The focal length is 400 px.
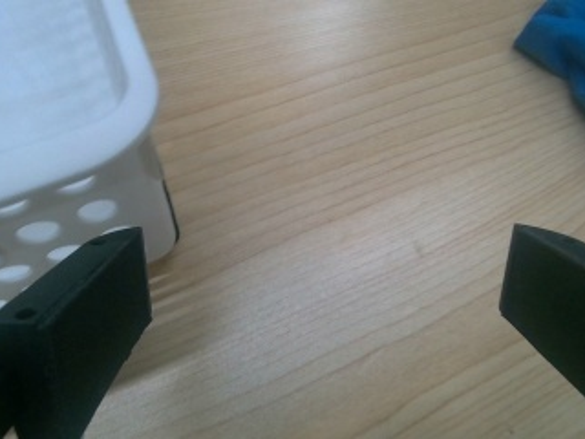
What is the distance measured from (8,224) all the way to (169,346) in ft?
0.207

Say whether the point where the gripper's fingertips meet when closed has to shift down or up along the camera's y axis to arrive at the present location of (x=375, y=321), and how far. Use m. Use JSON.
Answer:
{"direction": "down", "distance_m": 0.029}

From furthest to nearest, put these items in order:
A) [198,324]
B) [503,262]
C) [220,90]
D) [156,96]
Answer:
[220,90]
[503,262]
[198,324]
[156,96]

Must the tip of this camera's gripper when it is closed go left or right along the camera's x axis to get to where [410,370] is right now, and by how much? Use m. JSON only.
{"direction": "right", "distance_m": 0.031}

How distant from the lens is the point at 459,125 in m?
0.183

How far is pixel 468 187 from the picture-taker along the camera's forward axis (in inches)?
6.59

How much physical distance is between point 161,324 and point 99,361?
6.1cm

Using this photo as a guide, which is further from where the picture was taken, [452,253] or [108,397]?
[452,253]

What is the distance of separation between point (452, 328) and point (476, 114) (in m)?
0.104

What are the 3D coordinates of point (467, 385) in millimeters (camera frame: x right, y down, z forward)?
(57, 54, 131)

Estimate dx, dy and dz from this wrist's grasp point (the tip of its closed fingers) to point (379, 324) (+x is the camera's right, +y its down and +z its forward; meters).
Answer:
(0.022, 0.030, 0.025)

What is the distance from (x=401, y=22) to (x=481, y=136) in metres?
0.082

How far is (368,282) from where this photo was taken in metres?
0.144

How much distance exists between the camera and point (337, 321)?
136mm

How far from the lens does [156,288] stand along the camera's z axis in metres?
0.136

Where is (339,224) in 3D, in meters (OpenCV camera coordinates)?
(0.018, 0.002, 0.154)

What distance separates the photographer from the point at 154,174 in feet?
0.318

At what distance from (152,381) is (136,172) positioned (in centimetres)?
6.9

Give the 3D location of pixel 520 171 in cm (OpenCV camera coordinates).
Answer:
(9.9, -2.1, 17.3)

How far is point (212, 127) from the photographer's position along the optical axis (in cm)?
17.2

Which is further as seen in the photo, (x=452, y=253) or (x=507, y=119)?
(x=507, y=119)

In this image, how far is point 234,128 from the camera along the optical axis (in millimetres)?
172

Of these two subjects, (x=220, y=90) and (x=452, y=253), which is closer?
(x=452, y=253)

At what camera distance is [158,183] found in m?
0.102

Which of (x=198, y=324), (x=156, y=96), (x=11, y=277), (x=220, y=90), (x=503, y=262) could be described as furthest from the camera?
(x=220, y=90)

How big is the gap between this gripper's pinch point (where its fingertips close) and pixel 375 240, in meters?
0.046

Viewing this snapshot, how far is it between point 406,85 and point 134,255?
15.8cm
